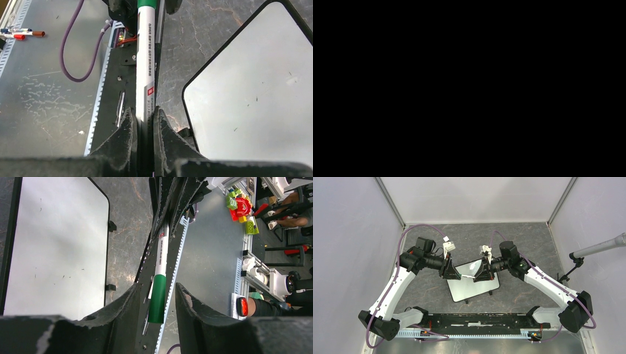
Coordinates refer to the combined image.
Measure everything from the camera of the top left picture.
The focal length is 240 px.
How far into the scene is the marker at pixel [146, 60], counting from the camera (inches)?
5.2 inches
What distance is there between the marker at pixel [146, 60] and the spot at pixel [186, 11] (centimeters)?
40.7 centimeters
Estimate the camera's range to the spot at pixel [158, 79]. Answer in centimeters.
45.6 centimeters
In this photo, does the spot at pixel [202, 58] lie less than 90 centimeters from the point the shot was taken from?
yep
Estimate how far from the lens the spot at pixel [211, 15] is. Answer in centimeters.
47.6 centimeters
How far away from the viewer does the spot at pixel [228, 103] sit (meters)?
0.303 meters
